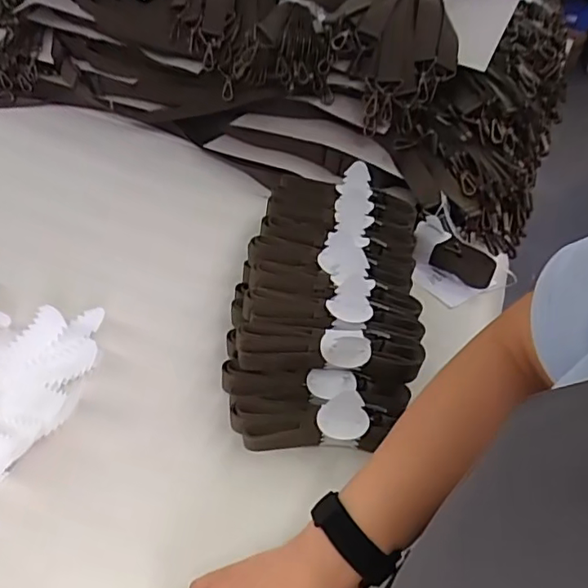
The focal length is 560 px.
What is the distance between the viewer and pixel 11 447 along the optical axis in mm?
517

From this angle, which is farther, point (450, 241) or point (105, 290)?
point (450, 241)

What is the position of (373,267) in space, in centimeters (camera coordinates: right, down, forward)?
(9.4, -3.1, 65.4)

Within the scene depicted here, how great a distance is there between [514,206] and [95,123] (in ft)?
2.424

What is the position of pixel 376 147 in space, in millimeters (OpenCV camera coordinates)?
(132, -235, 893)

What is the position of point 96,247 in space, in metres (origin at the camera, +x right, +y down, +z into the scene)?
(-0.272, -0.063, 0.774)

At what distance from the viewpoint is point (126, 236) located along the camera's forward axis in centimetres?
80.9

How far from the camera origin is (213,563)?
18.59 inches

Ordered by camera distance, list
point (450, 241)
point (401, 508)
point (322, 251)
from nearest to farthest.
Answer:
point (401, 508) < point (322, 251) < point (450, 241)

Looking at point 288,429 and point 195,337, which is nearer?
point 288,429

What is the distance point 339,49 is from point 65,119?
50.8 cm

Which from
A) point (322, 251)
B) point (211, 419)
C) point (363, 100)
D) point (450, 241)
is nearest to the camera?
point (211, 419)

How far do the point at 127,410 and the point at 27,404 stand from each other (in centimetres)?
9.8

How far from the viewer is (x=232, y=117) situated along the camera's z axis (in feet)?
3.103

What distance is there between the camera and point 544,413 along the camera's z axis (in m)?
0.249

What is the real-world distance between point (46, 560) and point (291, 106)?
729 millimetres

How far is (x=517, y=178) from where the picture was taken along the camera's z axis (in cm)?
84.6

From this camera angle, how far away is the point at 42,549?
474 millimetres

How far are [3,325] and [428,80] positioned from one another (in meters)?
0.672

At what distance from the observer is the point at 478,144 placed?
0.853 metres

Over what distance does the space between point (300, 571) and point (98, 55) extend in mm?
939

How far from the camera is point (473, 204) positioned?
2.661ft

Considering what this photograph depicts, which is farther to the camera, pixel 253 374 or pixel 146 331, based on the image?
pixel 146 331
